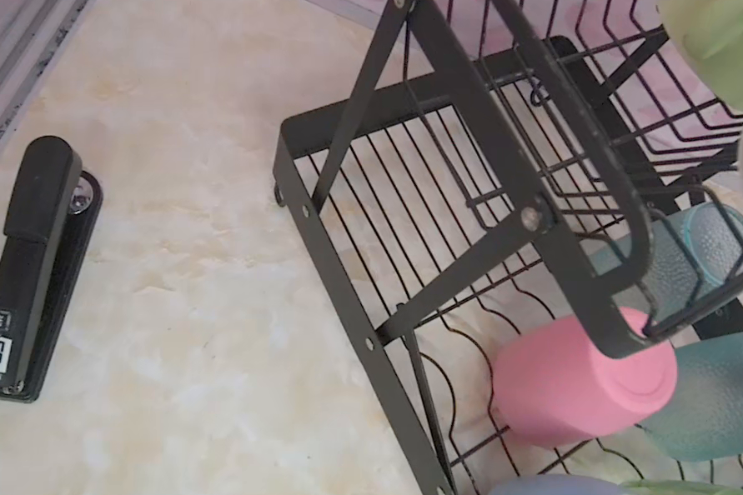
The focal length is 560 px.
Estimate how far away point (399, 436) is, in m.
0.386
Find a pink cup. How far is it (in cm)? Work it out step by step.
Pixel: (570, 393)
Endpoints: (494, 396), (674, 356)
Span in the image = sqrt((674 - 494)**2 + (396 - 356)**2) = 184 px
Real span ~ 11.7 cm
Depth = focal length * real span / span in the image = 560 * 11.7 / 184 = 35.6 cm
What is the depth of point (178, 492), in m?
0.355
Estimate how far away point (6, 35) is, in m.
0.471
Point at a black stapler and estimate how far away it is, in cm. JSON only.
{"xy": [53, 206], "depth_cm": 33.7}
